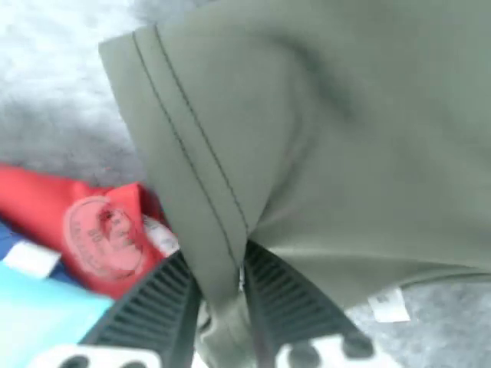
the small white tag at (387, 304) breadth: 1.7 cm.
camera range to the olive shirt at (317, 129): 16.4 cm.
